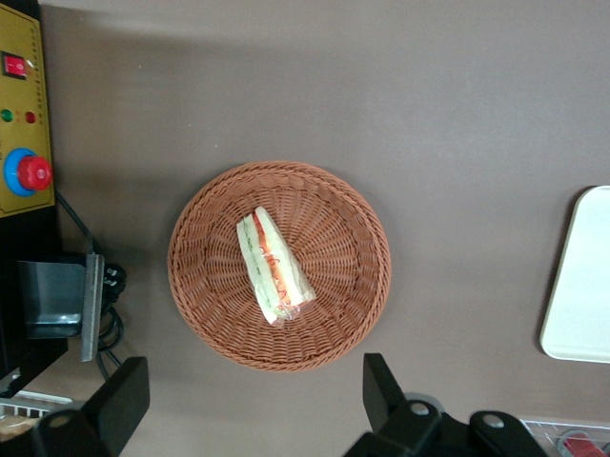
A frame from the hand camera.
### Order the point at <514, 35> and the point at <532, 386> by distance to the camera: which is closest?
the point at <514, 35>

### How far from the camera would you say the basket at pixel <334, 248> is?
517 mm

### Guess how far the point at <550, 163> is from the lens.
498 mm

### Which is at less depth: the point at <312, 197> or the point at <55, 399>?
the point at <312, 197>

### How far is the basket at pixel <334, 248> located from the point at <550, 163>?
315 mm

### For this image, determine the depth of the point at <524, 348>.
566 mm

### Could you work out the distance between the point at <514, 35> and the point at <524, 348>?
446 mm

